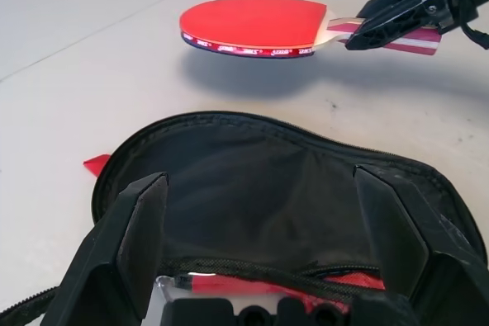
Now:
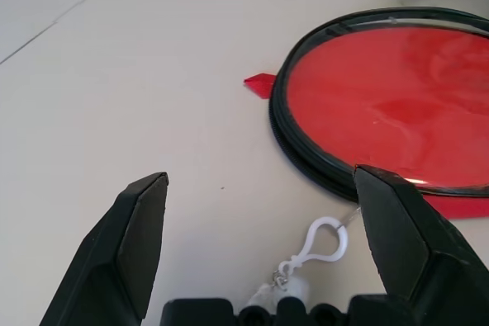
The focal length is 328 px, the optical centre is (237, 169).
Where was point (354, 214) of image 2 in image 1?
hidden
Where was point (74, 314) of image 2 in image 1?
on the gripper
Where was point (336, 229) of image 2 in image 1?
hidden
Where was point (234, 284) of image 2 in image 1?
out of view
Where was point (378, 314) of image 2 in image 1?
on the gripper
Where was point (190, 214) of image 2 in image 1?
hidden
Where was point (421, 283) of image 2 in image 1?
on the gripper
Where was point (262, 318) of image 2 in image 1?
on the gripper
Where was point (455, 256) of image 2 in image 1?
on the gripper
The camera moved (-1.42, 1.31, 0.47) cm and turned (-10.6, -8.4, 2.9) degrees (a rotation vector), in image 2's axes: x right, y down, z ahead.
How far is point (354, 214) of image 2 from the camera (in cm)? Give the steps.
In image 1: hidden, so can't triangulate
Depth by eye ≈ 19.5 cm
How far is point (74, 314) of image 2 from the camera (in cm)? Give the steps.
In image 1: it moves with the camera, so can't triangulate
Depth by eye ≈ 6.6 cm
